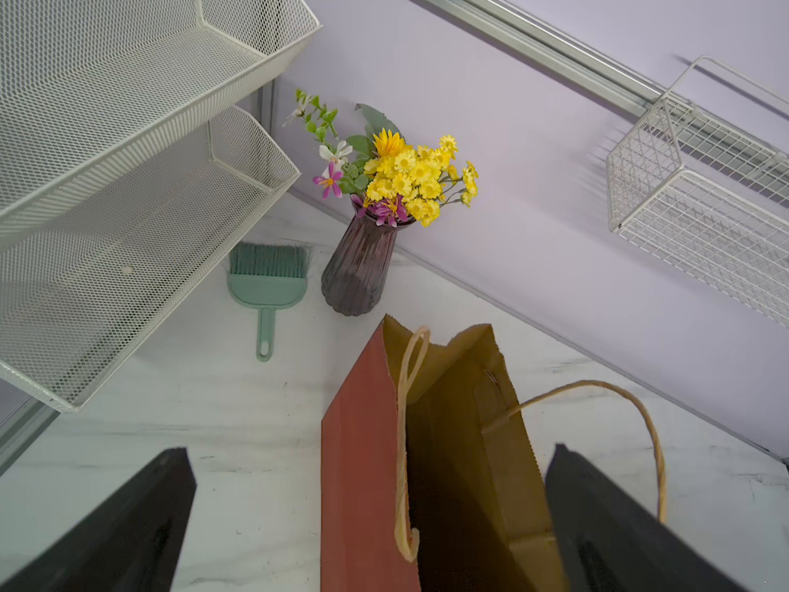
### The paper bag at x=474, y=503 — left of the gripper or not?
no

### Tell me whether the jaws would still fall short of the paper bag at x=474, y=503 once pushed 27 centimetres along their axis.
no

